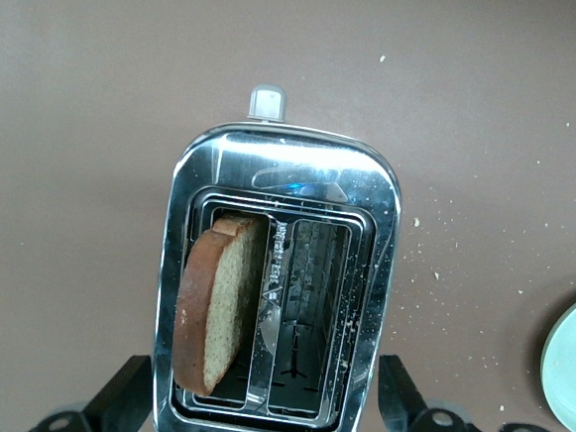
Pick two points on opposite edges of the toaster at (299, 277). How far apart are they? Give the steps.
Physical size ≈ 14.9 cm
Endpoints: (162, 260), (389, 289)
Size in pixels = √((389 − 162)² + (289 − 260)²) = 229 px
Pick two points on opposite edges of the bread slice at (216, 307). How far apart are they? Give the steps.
Physical size ≈ 11.0 cm
Endpoints: (203, 395), (231, 214)
Size in pixels = √((231 − 203)² + (395 − 214)²) = 183 px
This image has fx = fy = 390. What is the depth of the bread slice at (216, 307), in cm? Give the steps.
Depth = focal length × physical size ÷ size in pixels = 390 × 11.0 ÷ 183 = 23.4 cm
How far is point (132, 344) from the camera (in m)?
0.455
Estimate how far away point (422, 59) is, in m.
0.396
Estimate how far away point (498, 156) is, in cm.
41.1
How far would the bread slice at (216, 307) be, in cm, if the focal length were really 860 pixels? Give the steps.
Depth = focal length × physical size ÷ size in pixels = 860 × 11.0 ÷ 183 = 51.7 cm
